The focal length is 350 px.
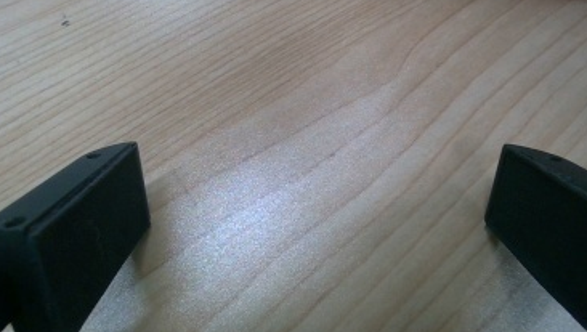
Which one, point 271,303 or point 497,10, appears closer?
point 271,303

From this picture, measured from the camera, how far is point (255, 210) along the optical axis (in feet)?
0.327

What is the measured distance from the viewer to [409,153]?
10.7 cm

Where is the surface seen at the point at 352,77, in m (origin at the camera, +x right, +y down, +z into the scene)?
(0.020, -0.030, 0.118)

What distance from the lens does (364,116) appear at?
11.2 centimetres

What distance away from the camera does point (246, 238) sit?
9.7 centimetres

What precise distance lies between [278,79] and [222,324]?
76 mm

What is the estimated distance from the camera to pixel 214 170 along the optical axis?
10.4 cm

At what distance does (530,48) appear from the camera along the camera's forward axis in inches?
4.86

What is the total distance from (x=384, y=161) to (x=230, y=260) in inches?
2.11

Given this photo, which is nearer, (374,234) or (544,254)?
(544,254)

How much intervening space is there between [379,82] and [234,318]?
85 millimetres

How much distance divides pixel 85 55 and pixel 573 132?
16.4 centimetres

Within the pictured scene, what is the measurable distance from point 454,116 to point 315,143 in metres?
0.047

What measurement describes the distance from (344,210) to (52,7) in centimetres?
12.9

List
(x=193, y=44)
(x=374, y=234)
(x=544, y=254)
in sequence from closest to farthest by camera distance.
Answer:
(x=544, y=254)
(x=374, y=234)
(x=193, y=44)

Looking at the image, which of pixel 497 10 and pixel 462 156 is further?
pixel 497 10

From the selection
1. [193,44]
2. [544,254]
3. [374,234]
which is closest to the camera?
[544,254]

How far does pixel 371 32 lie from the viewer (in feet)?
0.411

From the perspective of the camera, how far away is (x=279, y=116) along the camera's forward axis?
0.366ft

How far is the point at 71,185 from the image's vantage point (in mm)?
65

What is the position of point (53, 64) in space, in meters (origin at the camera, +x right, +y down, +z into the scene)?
(-0.082, -0.034, 0.118)

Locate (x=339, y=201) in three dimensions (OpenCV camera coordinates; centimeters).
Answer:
(1.3, 1.0, 10.1)
